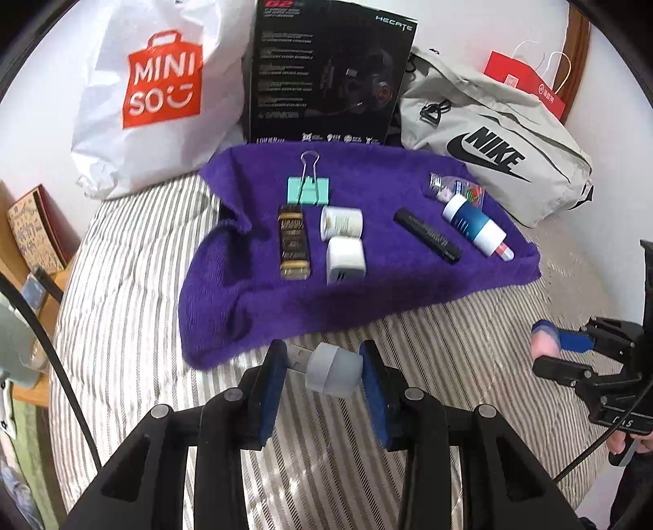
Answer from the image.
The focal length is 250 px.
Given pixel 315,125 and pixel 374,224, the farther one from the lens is pixel 315,125.
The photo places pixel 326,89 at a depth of 26 cm.
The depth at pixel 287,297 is 15 cm.
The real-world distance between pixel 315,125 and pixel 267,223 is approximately 19 cm.
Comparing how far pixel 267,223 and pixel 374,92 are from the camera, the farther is pixel 374,92.
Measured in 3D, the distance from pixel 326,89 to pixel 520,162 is 30 cm.
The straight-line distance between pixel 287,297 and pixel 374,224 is 14 cm.
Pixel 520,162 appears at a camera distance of 25 cm.
